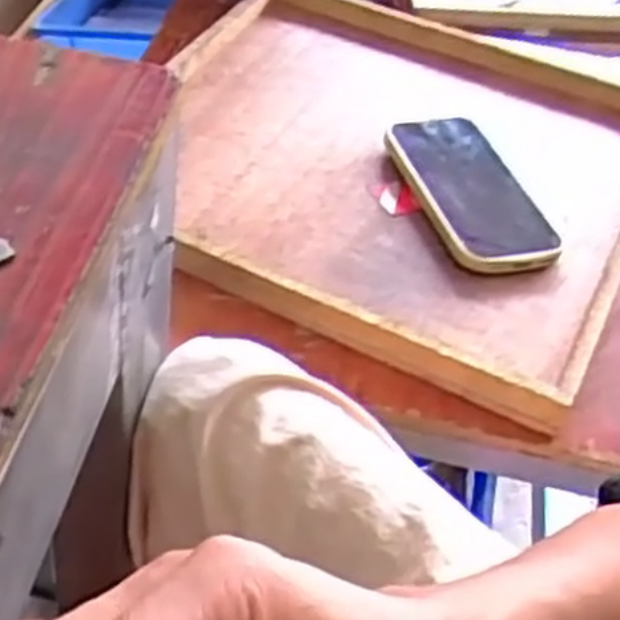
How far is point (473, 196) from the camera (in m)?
0.74
